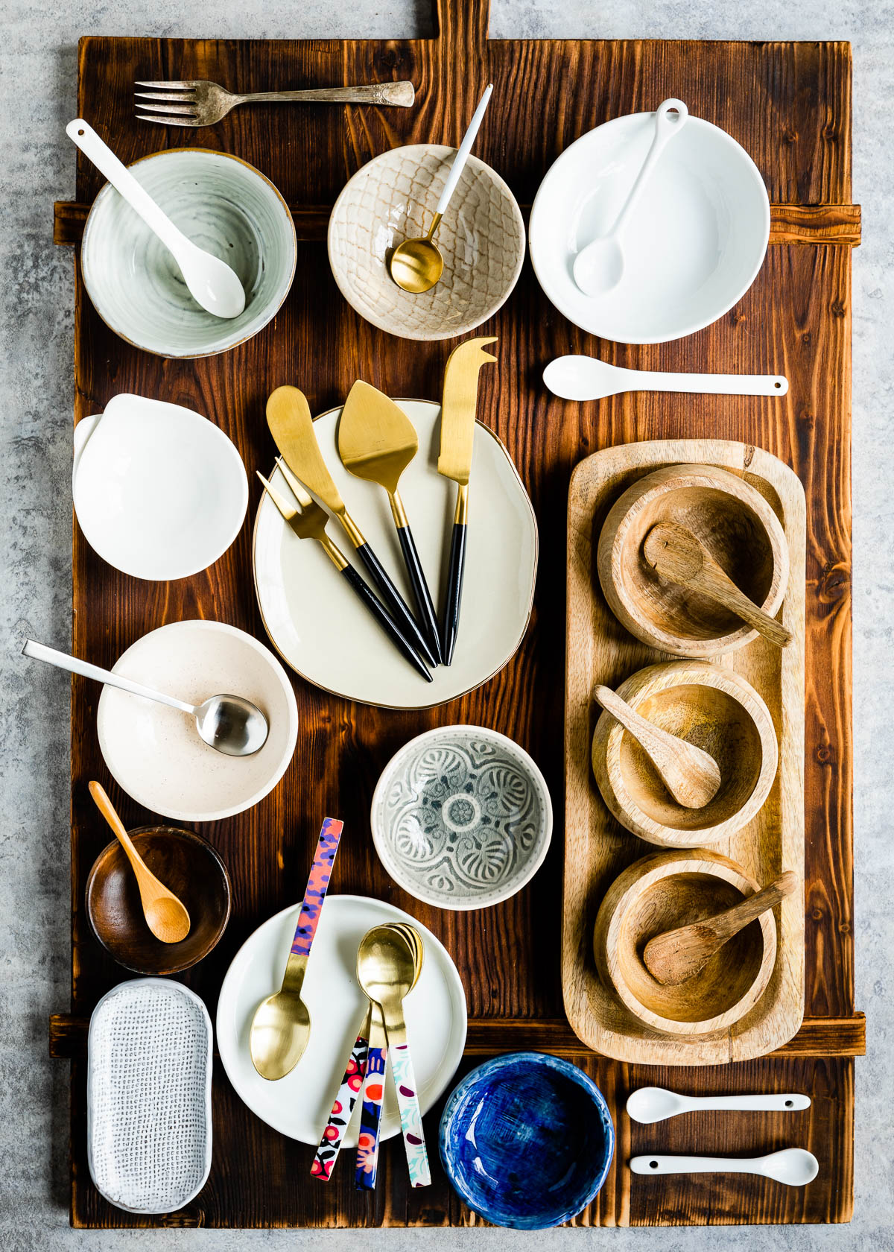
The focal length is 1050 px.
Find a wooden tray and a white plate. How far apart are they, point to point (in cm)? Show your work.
Wooden tray: at (588, 805), depth ≈ 57.0 cm
White plate: at (428, 502), depth ≈ 58.0 cm
Offset across the image ≈ 18.7 cm
Depth offset = 58.0 − 57.0 = 1.0 cm
Distance = √(offset across the image² + depth offset²) = √(18.7² + 1.0²) = 18.7 cm
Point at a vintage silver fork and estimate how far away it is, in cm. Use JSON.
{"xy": [222, 101], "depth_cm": 57.7}
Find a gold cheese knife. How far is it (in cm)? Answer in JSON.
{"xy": [458, 466], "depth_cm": 56.9}
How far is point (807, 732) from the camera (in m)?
0.591
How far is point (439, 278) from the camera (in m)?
0.580
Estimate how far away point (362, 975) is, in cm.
56.4
